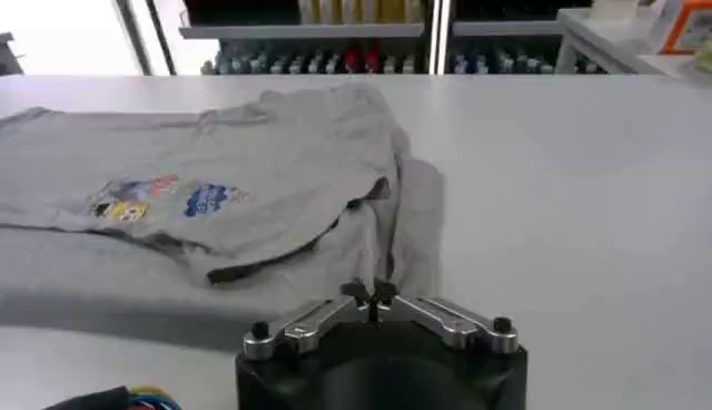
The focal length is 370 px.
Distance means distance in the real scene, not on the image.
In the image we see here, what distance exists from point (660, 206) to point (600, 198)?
48mm

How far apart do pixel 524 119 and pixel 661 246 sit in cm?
23.9

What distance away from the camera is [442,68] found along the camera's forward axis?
1.240 m

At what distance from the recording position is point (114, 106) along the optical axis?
573 mm

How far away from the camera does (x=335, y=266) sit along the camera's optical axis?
0.789 feet

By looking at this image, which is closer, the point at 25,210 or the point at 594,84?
the point at 25,210

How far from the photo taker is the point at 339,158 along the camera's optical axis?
38.0 centimetres

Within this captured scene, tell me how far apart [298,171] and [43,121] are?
421 millimetres

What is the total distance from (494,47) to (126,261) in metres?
1.488

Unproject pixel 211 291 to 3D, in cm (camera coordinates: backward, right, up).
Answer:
(-23.7, -9.5, -5.1)

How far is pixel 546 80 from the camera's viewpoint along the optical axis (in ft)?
1.907

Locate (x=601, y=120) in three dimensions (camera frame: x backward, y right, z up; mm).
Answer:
(-461, 305, 115)

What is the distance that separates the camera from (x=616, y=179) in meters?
0.359

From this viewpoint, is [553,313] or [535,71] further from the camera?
[535,71]

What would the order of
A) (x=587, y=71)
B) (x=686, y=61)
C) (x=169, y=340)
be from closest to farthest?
(x=169, y=340)
(x=686, y=61)
(x=587, y=71)

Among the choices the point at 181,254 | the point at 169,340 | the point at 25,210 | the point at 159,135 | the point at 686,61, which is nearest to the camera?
the point at 169,340

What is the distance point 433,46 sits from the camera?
3.934 feet

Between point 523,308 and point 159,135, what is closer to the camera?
point 523,308

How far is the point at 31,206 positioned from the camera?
1.141 feet

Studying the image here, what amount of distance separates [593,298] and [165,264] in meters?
0.304

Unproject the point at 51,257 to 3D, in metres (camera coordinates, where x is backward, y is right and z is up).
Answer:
(-0.284, -0.241, -0.036)

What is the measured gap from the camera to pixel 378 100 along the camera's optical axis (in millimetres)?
490

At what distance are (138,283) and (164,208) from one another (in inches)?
3.36
